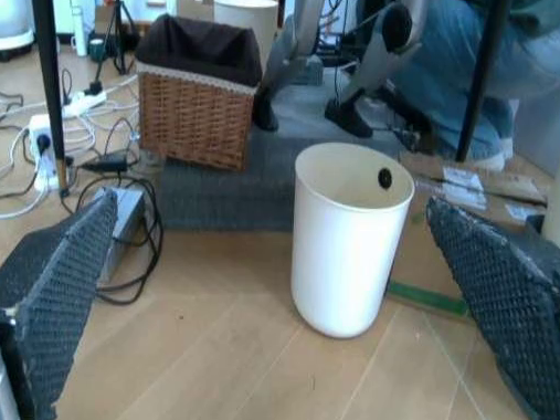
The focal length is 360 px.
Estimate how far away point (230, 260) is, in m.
0.924
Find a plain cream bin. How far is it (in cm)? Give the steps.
Location: (347, 234)
Opposite edges: (293, 238), (398, 242)
Size in the image = √((398 - 293)² + (242 - 238)²) = 105 px
Real size ≈ 19.5 cm
Depth = focal length × real size / size in the image = 360 × 19.5 / 105 = 66.9 cm
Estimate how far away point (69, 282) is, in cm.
9.1
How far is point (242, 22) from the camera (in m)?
1.294
